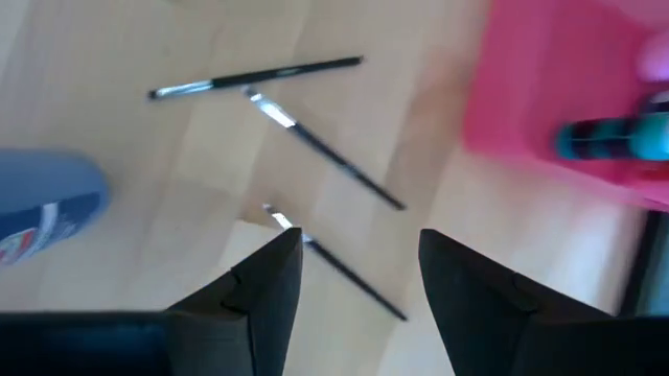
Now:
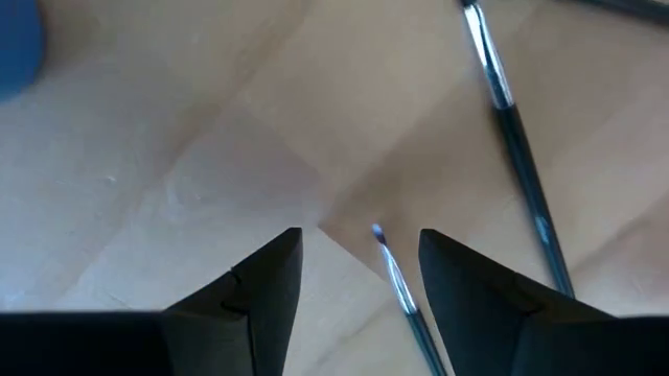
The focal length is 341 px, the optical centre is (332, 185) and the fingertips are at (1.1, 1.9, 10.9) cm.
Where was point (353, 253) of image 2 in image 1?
[260, 224]
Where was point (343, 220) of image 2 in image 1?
[247, 209]
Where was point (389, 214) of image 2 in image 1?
[271, 196]
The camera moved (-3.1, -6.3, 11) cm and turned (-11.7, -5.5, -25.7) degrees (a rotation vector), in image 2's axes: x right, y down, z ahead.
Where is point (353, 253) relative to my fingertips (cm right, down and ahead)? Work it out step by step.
Same point in image 1: (260, 224)
Lens distortion: small
Without the rotation = (260, 224) rotated by (11.7, 5.5, 25.7) degrees = (298, 129)
Disparity in y = 129 - 253 = -124 px
Pixels from centre = 129 - 185 = -56 px
Depth = (focal length × move down - pixels from centre × move ahead) / disparity = (341 × (-6.3) - (-56) × 11) / (-124) = (-2148.3 - (-616)) / (-124) = -1532.3 / (-124) = 12.4 cm
Right of the camera = (x - centre x) × depth / focal length = (353 - 332) × 12.4 / 341 = 0.8 cm
Down from the camera = (y - centre y) × depth / focal length = (253 - 185) × 12.4 / 341 = 2.5 cm
From the fingertips = (right, down, depth) - fingertips = (0.8, 2.5, 12.4) - (1.1, 1.9, 10.9) = (-0.3, 0.6, 1.5) cm
If I closed now, would that point be between the fingertips? maybe
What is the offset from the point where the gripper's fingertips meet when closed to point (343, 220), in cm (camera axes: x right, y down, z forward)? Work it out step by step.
Same point in image 1: (247, 209)
Lens distortion: small
Without the rotation = (247, 209) rotated by (11.7, 5.5, 25.7) degrees = (292, 109)
Disparity in y = 109 - 220 = -111 px
Pixels from centre = 109 - 185 = -76 px
Depth = (focal length × move down - pixels from centre × move ahead) / disparity = (341 × (-6.3) - (-76) × 11) / (-111) = (-2148.3 - (-836)) / (-111) = -1312.3 / (-111) = 11.8 cm
Right of the camera = (x - centre x) × depth / focal length = (343 - 332) × 11.8 / 341 = 0.4 cm
Down from the camera = (y - centre y) × depth / focal length = (220 - 185) × 11.8 / 341 = 1.2 cm
From the fingertips = (right, down, depth) - fingertips = (0.4, 1.2, 11.8) - (1.1, 1.9, 10.9) = (-0.7, -0.7, 0.9) cm
If I closed now, would that point be between the fingertips? maybe
